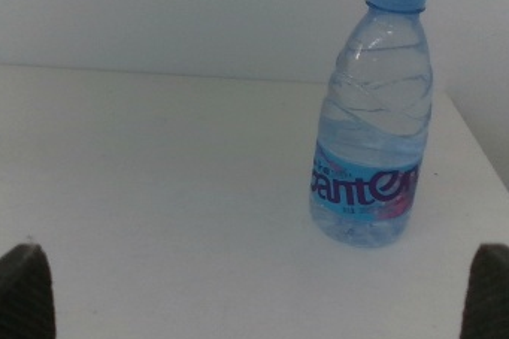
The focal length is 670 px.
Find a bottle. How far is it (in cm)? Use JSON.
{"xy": [378, 100], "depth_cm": 36.8}
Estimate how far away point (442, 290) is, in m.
0.384
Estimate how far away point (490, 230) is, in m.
0.438
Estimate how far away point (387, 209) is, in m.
0.395
